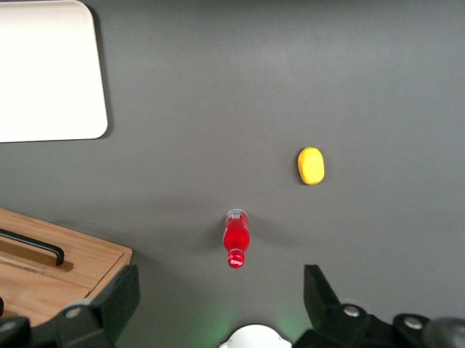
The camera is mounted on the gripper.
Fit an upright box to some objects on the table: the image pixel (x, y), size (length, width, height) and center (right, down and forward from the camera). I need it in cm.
- red bottle: [236, 240], [4.7, 3.4, 19.1], [0.8, 11.6, 55.2] cm
- yellow oval object: [310, 159], [7.7, 5.0, 4.2], [16.5, -1.9, 59.8] cm

